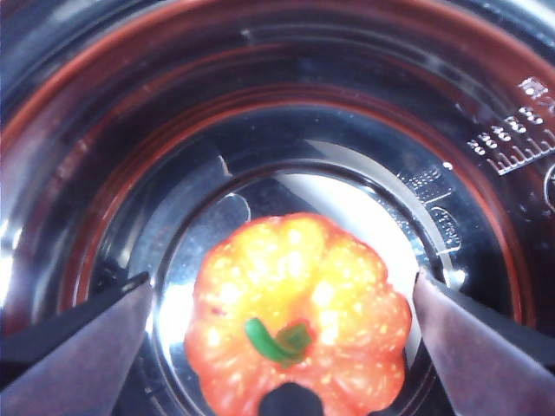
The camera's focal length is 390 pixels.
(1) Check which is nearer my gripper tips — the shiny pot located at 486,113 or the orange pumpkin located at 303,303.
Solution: orange pumpkin
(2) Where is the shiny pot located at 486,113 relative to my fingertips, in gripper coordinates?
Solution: 7.0 cm to the right; 5.3 cm up; 2.2 cm forward
